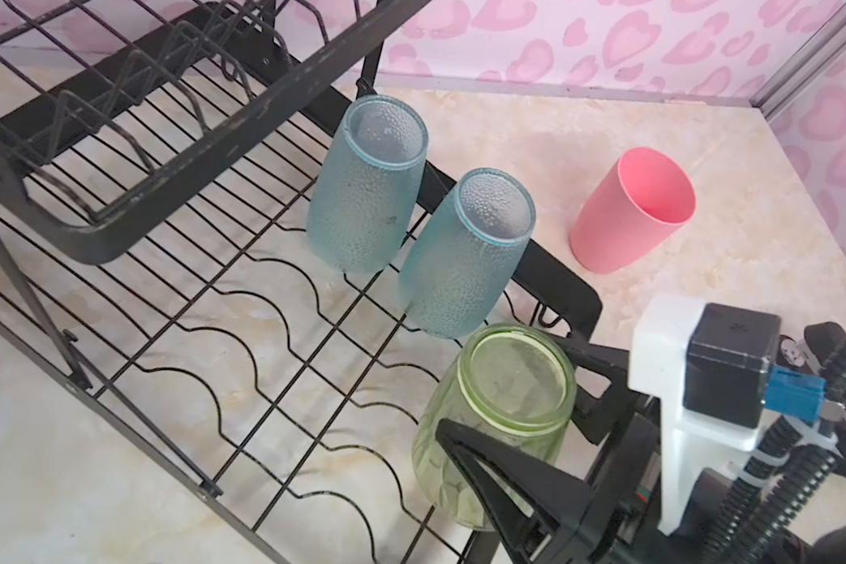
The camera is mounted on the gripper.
1. Is it the pink cup located at (618,236) or the frosted tumbler located at (369,175) that's closer to the camera?
Going with the frosted tumbler.
2. Quick one: is the frosted tumbler located at (369,175) under 90 millimeters wide?
yes
3. How long is the frosted tumbler located at (369,175), as best you can tell? Answer in mm.
It's about 126 millimeters long.
